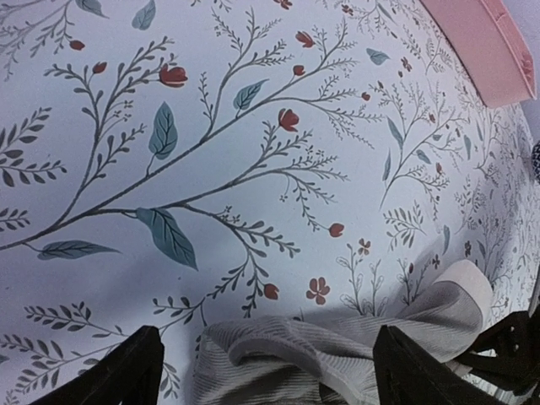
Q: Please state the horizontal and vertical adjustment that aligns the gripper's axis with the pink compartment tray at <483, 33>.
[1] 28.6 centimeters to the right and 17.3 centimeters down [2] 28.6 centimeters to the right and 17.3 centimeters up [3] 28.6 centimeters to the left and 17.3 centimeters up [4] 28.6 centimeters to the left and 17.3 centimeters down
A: 2
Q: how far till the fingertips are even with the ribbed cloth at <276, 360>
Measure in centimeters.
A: 1.6 centimeters
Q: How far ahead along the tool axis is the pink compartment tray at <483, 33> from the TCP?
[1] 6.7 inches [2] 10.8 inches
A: 2
